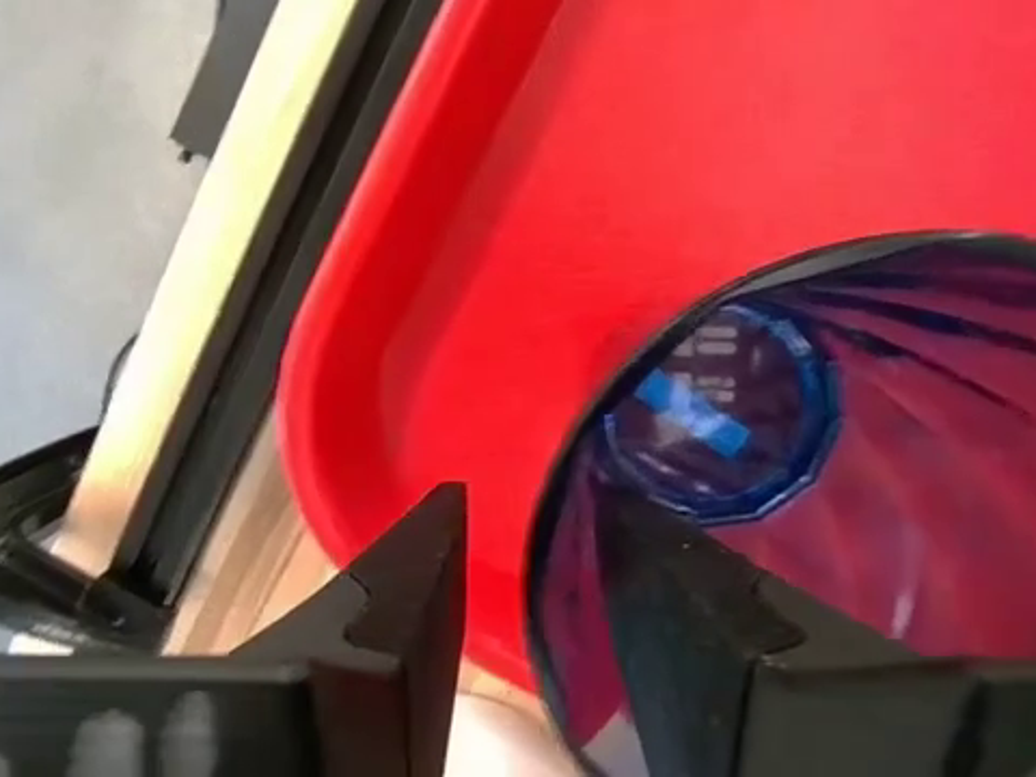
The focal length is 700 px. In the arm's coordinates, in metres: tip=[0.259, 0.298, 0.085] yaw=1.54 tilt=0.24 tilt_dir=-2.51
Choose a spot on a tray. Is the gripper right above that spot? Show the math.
Tray: pixel (635, 147)
Going straight down, the gripper lands at: (559, 414)
Error right in the picture ~ 0.019 m
Error up in the picture ~ 0.070 m
Picture right, in the arm's axes = (cos(yaw), sin(yaw)) = (cos(1.54), sin(1.54)) = (0.031, 1.000)
Picture up, in the arm's axes = (-sin(yaw), cos(yaw)) = (-1.000, 0.031)
Move = error right * picture right + error up * picture up = 0.019 * (0.031, 1.000) + 0.070 * (-1.000, 0.031) = (-0.069, 0.021) m
New position = tip + move = (0.259, 0.298) + (-0.069, 0.021) = (0.190, 0.319) m
Distance to move = sqrt((-0.069)**2 + 0.021**2) = 0.072 m
Lined up (within 0.02 m)? 0.072 >= 0.02, so no
